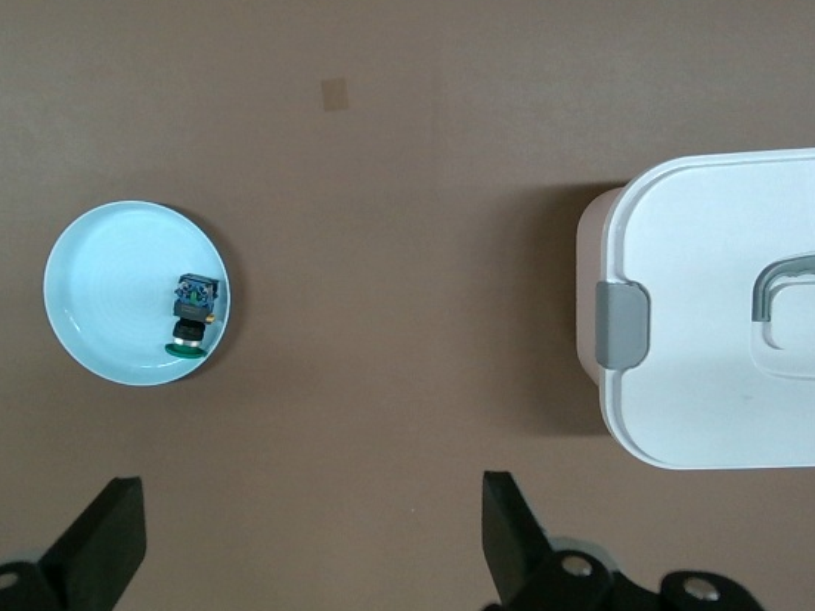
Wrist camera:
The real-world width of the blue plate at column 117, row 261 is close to 7.2 in.
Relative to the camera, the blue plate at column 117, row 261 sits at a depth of 22.4 in.
